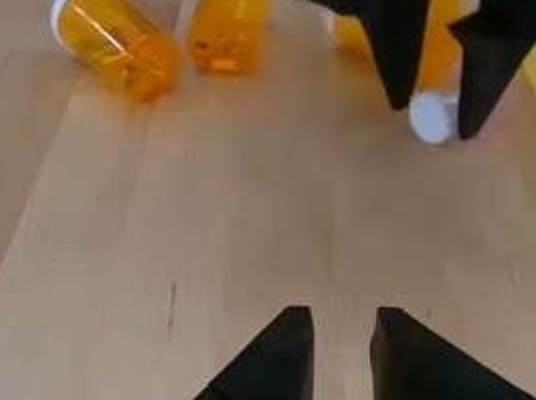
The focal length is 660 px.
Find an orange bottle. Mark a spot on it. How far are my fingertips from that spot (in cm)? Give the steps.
Where the fingertips would meet: pixel (345, 341), depth ≈ 11.0 cm
Orange bottle: pixel (106, 31), depth ≈ 35.0 cm
Forward = object depth − fingertip depth = 35.0 − 11.0 = 24.0 cm
Right of the fingertips ≈ -10.6 cm
Down from the fingertips ≈ -12.4 cm
Distance = √(forward² + right² + down²) = √(24.0² + (-10.6)² + (-12.4)²) = 29.0 cm
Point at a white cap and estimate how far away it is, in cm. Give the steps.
Pixel: (433, 106)
Opposite edges: (432, 91), (432, 144)
Size in pixels = 144 − 91 = 53 px
Real size ≈ 2.7 cm
Distance = focal length × real size ÷ size in pixels = 660 × 2.7 ÷ 53 = 33.6 cm
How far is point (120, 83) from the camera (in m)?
0.355
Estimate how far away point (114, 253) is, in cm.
28.1
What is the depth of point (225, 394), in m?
0.073
